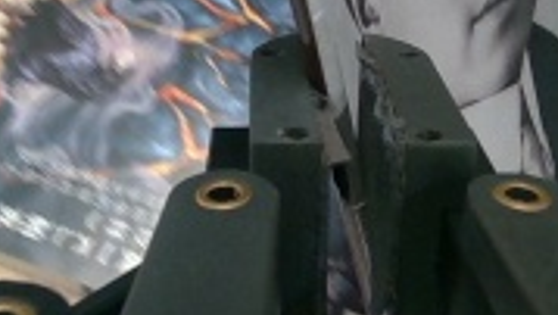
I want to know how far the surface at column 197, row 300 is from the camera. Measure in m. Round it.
0.06 meters
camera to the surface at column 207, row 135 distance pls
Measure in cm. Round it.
24 centimeters
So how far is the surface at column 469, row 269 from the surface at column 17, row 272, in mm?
173 millimeters
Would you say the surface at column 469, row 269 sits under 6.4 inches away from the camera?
Yes
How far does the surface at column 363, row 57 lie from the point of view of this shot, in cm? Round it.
11 centimeters
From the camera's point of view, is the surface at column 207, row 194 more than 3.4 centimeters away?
Yes
